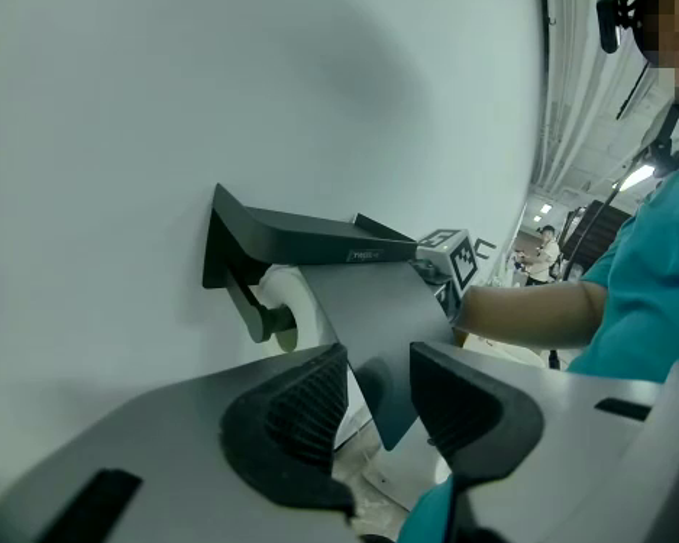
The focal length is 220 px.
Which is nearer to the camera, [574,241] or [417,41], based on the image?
[417,41]

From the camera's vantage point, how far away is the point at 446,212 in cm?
52.3

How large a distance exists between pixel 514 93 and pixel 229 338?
1194 millimetres

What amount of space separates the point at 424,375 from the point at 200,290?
194mm

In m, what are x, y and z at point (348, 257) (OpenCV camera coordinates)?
(0.006, -0.010, 0.151)

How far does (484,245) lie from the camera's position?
3.498 ft

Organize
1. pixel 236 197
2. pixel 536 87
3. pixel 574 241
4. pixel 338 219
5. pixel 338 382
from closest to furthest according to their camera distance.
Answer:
1. pixel 338 382
2. pixel 236 197
3. pixel 338 219
4. pixel 536 87
5. pixel 574 241

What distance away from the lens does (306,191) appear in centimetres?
21.6

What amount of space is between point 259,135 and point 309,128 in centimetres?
4.9

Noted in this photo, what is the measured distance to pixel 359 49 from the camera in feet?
0.517

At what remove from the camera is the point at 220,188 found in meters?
0.150

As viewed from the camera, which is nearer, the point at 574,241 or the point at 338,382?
the point at 338,382

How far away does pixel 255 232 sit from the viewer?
4.26 inches

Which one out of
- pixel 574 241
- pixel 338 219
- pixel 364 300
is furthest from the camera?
pixel 574 241

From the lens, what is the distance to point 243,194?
0.175m

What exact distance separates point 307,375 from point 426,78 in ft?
1.266

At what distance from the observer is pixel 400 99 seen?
0.228m

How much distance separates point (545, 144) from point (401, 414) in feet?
9.995

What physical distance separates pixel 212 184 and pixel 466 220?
2.649 feet

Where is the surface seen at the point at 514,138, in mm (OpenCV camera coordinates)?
(913, -694, 792)

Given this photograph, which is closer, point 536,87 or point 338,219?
point 338,219

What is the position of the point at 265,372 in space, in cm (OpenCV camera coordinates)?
(-2.6, 3.5, 7.3)

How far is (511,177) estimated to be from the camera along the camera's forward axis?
3.651 feet
